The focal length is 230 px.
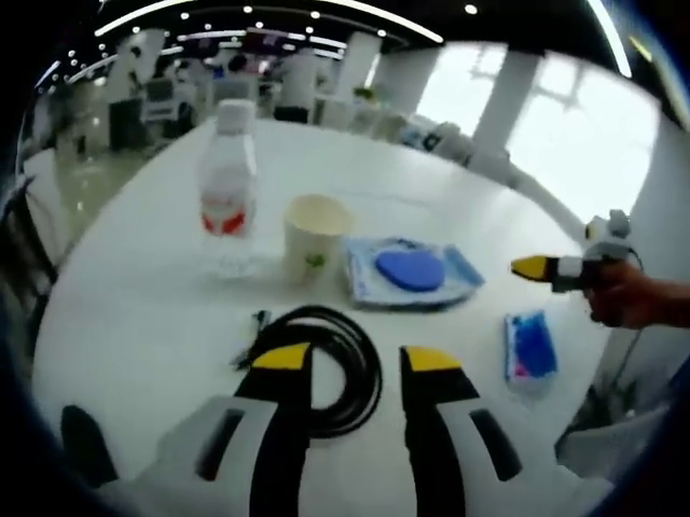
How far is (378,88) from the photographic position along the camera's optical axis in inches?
174.03

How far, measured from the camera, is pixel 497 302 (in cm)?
32.3

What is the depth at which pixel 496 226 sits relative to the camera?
0.598m

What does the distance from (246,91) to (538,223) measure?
95.23 inches

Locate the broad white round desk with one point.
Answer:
(140, 312)

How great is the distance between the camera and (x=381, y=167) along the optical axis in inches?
25.41

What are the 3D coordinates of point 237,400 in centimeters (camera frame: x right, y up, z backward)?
(-4.1, -5.2, -6.1)

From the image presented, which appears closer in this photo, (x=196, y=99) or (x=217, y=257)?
(x=217, y=257)

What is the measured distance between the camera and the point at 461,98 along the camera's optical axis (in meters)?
2.734

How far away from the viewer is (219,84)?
1384mm

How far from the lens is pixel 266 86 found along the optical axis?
2.008 meters

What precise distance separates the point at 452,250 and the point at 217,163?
35.7 cm

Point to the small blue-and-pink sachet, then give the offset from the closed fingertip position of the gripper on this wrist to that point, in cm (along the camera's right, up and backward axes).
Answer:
[527,349], offset (24.9, -8.6, -10.8)

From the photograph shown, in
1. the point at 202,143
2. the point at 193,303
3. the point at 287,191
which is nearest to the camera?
the point at 193,303

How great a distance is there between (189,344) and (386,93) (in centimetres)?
580.4

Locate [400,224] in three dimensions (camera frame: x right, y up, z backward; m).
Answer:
(0.086, 0.052, -0.413)

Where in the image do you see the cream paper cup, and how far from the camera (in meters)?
(313,236), 0.199 meters

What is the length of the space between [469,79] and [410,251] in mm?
3899

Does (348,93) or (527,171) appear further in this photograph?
(348,93)

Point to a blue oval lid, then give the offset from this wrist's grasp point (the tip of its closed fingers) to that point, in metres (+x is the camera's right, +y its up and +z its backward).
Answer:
(409,269), offset (0.077, 0.028, -0.177)

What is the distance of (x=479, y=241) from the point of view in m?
0.469
